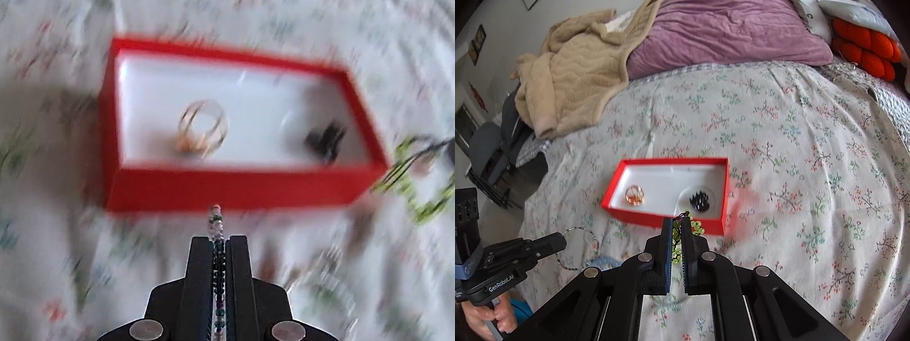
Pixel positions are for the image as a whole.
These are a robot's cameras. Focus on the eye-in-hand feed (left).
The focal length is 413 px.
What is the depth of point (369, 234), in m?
0.286
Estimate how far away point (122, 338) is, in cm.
7.5
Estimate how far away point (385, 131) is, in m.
0.362
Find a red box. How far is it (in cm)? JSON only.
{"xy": [225, 190], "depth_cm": 23.0}
